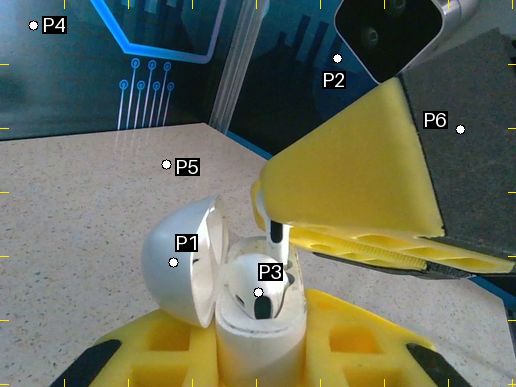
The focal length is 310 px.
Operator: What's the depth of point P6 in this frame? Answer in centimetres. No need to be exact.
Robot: 7 cm
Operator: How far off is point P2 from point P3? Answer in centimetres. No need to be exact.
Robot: 66 cm
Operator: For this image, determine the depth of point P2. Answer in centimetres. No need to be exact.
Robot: 64 cm
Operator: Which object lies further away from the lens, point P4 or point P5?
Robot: point P5
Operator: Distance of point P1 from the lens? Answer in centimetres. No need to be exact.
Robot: 6 cm
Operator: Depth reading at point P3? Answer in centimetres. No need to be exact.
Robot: 7 cm
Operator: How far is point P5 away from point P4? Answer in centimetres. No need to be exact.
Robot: 25 cm
